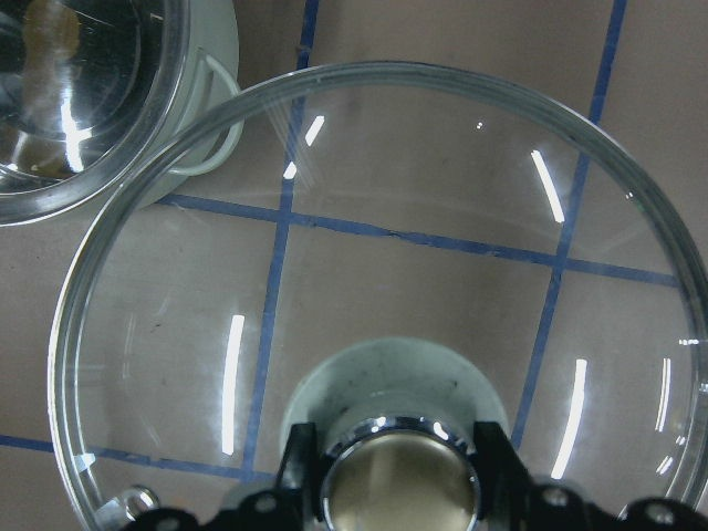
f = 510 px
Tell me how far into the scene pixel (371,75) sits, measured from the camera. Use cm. Approximately 17.4 cm.
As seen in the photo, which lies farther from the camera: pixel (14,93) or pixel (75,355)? Pixel (14,93).
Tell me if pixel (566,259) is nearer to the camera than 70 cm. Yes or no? Yes.
